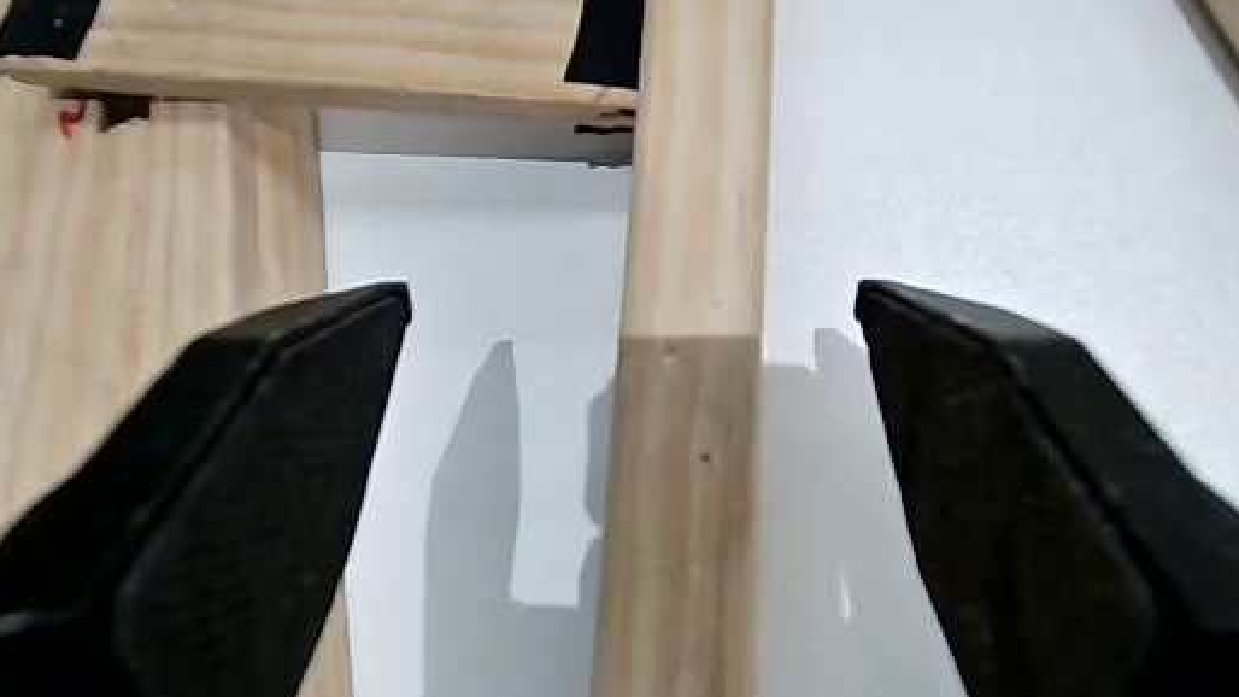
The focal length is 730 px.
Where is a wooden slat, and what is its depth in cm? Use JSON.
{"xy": [676, 592], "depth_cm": 9.7}
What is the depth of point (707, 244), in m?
0.108
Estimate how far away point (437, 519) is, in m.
0.138
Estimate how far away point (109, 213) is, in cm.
14.5
